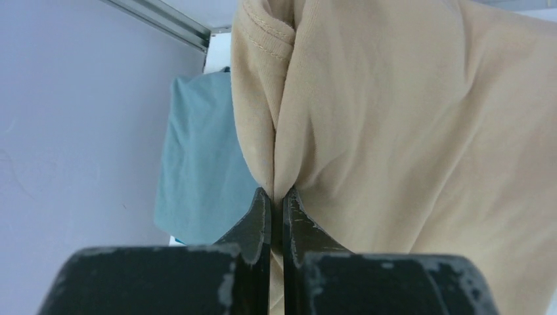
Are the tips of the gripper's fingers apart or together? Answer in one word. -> Together
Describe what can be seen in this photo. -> A large piece of beige cloth fills much of the view, with the black fingers of a gripper in front of it. To its left is a smaller piece of blue-green cloth, and some white material shows near the top.
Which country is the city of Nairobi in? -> Nairobi is in Kenya.
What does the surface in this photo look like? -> It is a plain, smooth, pale surface.
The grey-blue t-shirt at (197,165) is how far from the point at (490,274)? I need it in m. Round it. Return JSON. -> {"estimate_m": 0.31}
